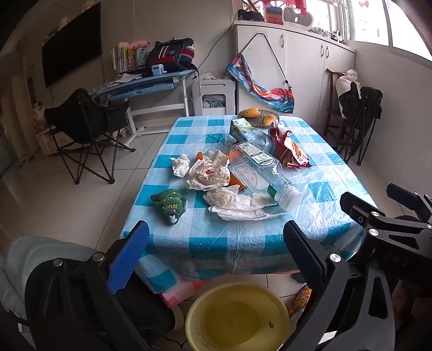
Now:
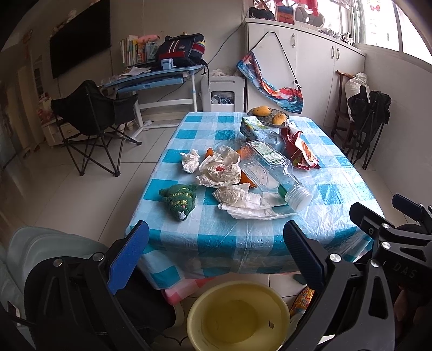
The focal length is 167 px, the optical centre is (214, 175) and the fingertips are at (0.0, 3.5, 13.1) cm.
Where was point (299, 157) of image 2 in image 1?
[288, 156]
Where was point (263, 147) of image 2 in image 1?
[252, 149]
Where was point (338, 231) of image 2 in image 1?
[331, 228]
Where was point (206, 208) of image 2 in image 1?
[197, 211]
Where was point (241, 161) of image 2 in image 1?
[231, 163]
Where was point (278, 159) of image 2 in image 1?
[267, 159]
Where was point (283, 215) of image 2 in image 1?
[273, 215]
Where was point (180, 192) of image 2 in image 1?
[171, 197]
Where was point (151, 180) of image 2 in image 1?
[143, 186]
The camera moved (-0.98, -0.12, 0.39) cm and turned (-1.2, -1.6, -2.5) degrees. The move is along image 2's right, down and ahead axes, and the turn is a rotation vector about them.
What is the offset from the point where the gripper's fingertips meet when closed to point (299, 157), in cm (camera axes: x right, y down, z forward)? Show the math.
Match in image 1: (288, 156)
Lens distortion: too large to triangulate
Estimated depth ~ 29.6 cm
Right of the camera ~ 16.4 cm
Down from the camera ~ -3.5 cm
Offset = (right, down, depth) - fingertips = (16.4, -3.5, 29.6) - (0.0, 3.5, 13.1) = (16.4, -7.0, 16.5) cm
If I closed now, would that point be between the fingertips? no
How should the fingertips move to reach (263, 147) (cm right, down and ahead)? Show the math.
Match in image 1: (252, 149)
Lens distortion: small
Without the rotation = (252, 149) rotated by (1.2, 1.6, 2.5) degrees = (258, 147)
Shift in x = 258 - 263 = -5 px, too small to triangulate
Estimated depth ~ 29.6 cm
Right of the camera ~ 9.0 cm
Down from the camera ~ -5.1 cm
Offset = (right, down, depth) - fingertips = (9.0, -5.1, 29.6) - (0.0, 3.5, 13.1) = (9.0, -8.6, 16.5) cm
If I closed now, would that point be between the fingertips? no
